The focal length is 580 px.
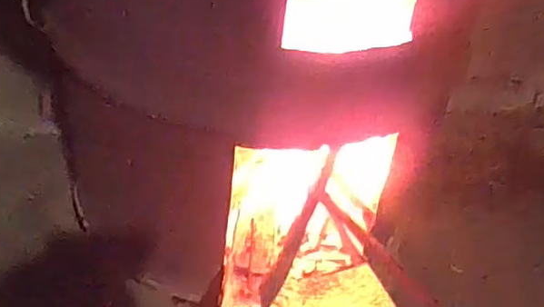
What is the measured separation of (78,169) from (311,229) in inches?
20.34

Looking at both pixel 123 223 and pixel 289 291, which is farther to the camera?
pixel 123 223

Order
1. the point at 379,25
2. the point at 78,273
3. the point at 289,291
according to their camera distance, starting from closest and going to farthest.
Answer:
1. the point at 379,25
2. the point at 289,291
3. the point at 78,273

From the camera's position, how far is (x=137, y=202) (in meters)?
1.071

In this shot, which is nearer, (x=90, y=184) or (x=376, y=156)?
(x=376, y=156)

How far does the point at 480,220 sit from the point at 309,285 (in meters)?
0.778

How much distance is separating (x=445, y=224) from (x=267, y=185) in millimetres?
701

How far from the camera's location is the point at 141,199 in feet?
3.506

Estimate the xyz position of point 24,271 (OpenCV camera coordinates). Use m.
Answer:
(-0.442, 0.210, 1.020)

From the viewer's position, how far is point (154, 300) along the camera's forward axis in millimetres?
1020

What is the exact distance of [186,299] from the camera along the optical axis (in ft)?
3.376

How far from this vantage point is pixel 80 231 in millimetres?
1062

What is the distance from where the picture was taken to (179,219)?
1.072 metres

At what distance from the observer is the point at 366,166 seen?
2.507ft

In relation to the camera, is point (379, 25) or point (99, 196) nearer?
point (379, 25)

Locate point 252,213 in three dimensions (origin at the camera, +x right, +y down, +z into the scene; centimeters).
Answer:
(-2.8, 8.4, 80.4)

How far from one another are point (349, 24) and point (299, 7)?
5.5 cm

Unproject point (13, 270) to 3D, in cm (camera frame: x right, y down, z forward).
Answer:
(-46.4, 20.9, 102.7)

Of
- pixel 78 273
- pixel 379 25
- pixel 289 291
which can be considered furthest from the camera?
pixel 78 273

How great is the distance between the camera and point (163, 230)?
1075 millimetres

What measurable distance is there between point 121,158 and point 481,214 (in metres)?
0.843

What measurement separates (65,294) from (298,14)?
0.710m

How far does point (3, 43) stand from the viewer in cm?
123.1
